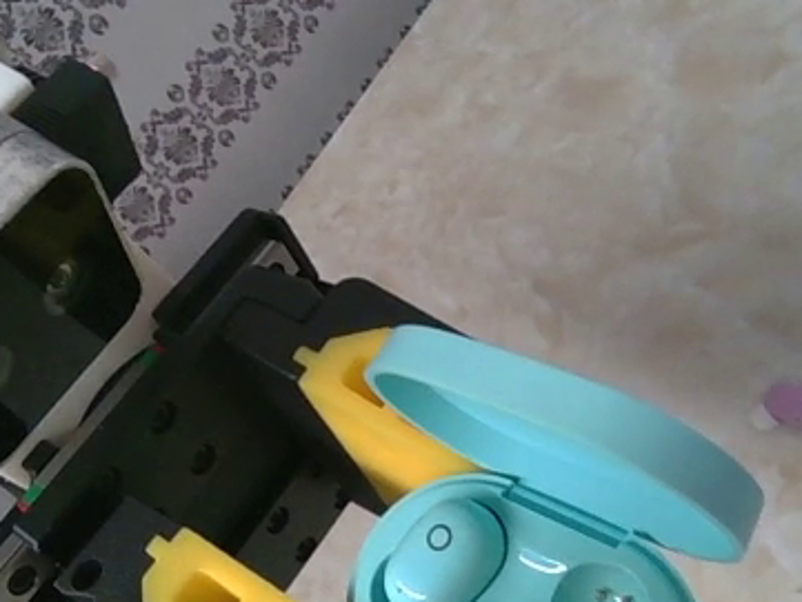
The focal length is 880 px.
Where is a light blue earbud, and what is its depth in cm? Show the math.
Position in the image: (447, 558)
Edge pixels: (410, 528), (476, 594)
Apparent size = √((476 − 410)² + (594 − 528)²) = 93 px
True size ≈ 1.3 cm
Depth = focal length × true size ÷ apparent size = 880 × 1.3 ÷ 93 = 12.3 cm
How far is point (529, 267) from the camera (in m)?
0.51
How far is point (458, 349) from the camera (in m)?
0.11
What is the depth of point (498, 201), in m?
0.55
